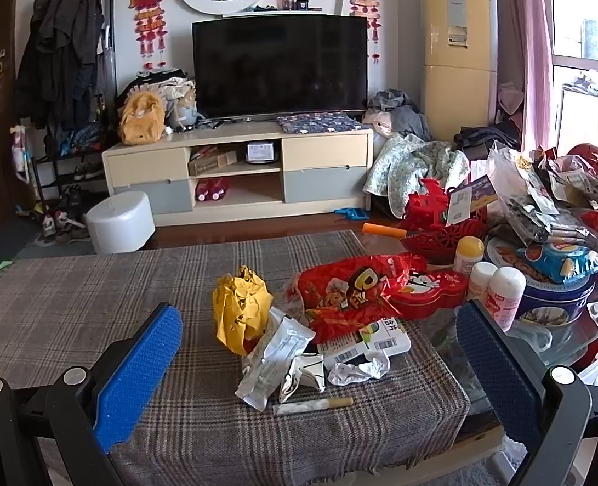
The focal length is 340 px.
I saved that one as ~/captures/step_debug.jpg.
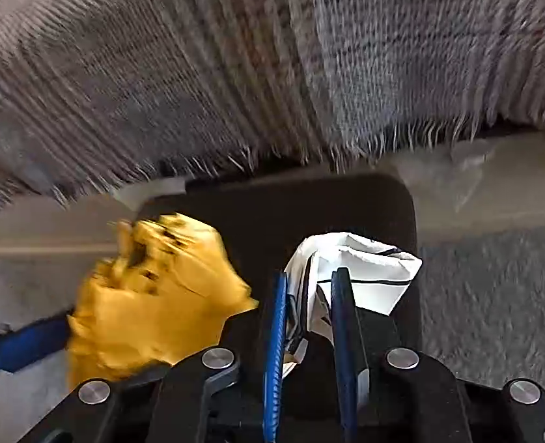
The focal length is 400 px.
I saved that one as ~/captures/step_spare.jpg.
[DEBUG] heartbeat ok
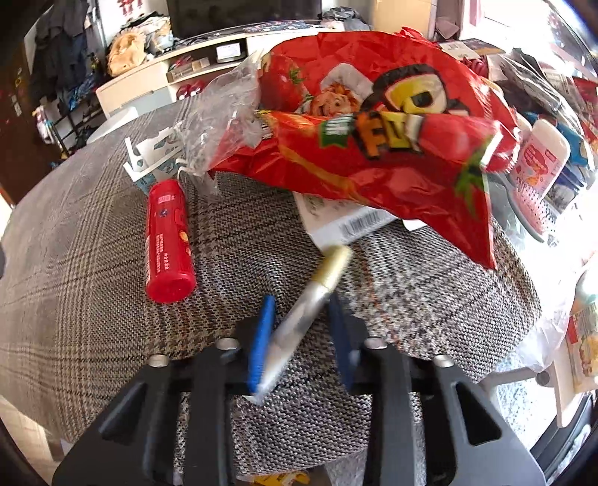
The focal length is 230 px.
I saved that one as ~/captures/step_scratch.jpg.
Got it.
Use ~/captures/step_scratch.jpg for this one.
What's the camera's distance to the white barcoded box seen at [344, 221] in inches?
4.9
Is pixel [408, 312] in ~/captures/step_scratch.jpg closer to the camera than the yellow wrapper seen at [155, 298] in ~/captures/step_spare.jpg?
yes
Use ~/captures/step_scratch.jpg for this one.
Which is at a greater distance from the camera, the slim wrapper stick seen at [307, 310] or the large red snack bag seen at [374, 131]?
slim wrapper stick
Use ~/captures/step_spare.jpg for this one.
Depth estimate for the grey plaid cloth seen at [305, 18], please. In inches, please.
5.2
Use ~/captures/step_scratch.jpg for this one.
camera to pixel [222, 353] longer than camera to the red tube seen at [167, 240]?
no
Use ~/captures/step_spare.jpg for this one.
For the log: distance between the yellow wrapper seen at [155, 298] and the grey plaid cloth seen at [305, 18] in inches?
4.8
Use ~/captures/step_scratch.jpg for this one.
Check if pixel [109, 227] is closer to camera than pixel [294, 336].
no
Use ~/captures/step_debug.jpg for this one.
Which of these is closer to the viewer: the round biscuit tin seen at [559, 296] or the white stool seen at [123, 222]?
round biscuit tin
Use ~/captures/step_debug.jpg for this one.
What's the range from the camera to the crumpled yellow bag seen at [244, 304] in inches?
17.0
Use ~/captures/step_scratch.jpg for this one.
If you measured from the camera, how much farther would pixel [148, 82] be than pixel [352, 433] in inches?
30.8
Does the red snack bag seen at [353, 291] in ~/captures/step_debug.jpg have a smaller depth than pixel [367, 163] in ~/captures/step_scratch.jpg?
no
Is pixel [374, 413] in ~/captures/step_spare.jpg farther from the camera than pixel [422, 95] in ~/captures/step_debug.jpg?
no
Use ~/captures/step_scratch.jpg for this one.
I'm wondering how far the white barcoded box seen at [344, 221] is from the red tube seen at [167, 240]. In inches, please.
4.2
